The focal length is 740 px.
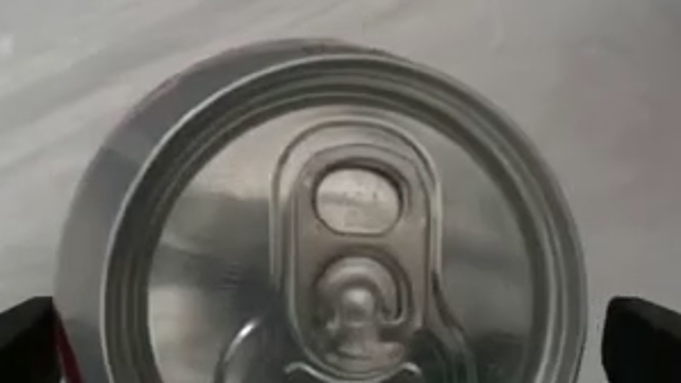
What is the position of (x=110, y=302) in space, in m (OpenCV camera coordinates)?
(-0.028, 0.014, 0.088)

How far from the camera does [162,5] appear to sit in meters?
0.19

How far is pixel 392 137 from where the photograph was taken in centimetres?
9.5

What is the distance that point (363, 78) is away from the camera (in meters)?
0.09

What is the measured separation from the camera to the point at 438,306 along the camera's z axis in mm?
97

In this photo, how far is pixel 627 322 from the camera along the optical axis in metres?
0.10

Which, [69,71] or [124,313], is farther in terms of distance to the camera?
[69,71]

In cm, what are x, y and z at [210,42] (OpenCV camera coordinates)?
(-3.5, -4.0, 19.5)

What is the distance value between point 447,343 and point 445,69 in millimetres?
130

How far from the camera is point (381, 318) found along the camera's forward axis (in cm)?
9.6

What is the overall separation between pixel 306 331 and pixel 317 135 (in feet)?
0.08

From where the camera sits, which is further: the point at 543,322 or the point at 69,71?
the point at 69,71

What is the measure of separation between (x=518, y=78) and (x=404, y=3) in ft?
0.13

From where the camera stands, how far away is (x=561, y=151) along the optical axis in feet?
0.73

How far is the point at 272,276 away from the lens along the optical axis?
0.09 meters

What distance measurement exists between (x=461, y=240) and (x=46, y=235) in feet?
0.40

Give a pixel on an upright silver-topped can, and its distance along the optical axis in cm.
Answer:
[320, 318], 9.4 cm

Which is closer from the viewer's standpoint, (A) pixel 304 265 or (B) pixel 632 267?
(A) pixel 304 265
